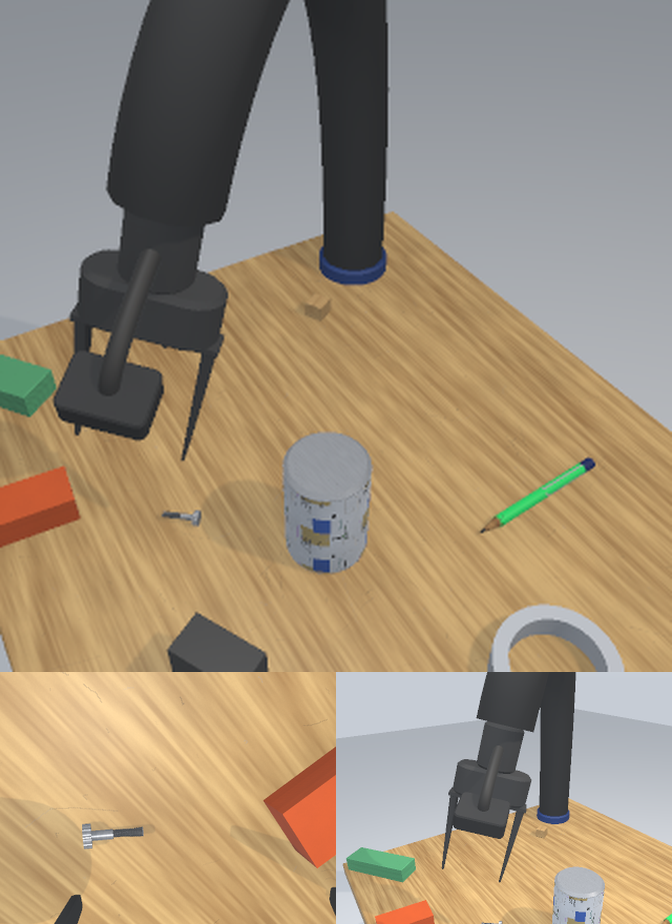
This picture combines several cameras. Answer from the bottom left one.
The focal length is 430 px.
Operator: Does the bolt at (107, 834) fall at a range of less than 0.1 metres from the camera?
Robot: no
Operator: From this vantage point, how far off is the spot at pixel (155, 713)?
Robot: 0.24 metres
Operator: Where along the depth axis is the spot at pixel (296, 917), counting from the camera?
Robot: 0.29 metres
